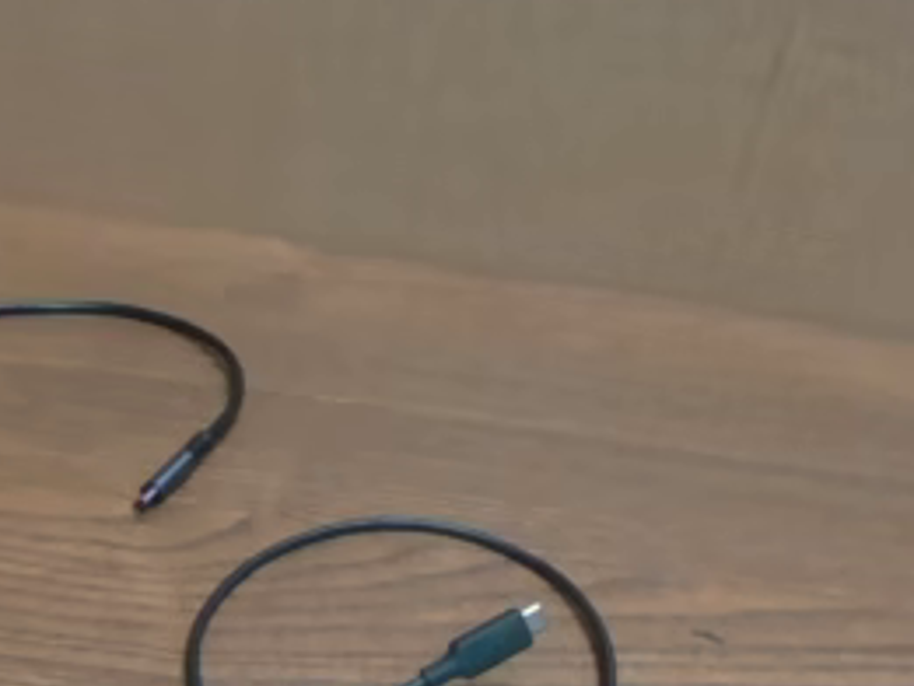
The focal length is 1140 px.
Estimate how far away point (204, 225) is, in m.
0.623
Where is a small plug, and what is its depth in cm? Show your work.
Position in the image: (506, 635)
Opposite edges: (428, 681), (542, 613)
Apparent size = sqrt((542 - 428)**2 + (681 - 613)**2) = 133 px
Physical size ~ 4.2 cm
Distance from the camera = focal length * physical size / apparent size = 1140 * 4.2 / 133 = 36.0 cm
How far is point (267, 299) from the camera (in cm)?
55.6
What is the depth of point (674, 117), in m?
0.586
